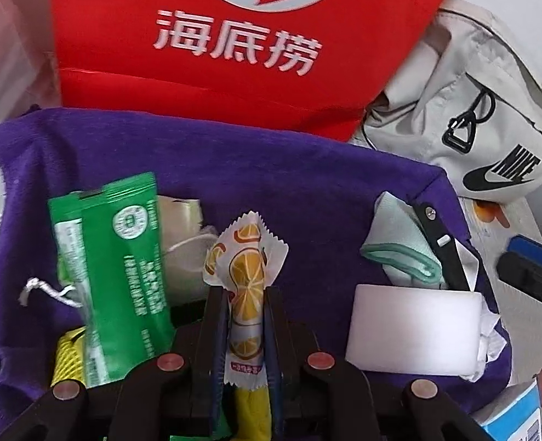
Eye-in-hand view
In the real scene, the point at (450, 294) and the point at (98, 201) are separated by 193 millimeters, point to point.
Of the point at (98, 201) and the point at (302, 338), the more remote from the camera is the point at (98, 201).
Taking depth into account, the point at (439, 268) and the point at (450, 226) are 75 millimeters apart.
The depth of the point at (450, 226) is 260 millimeters.
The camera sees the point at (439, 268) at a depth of 203 millimeters.
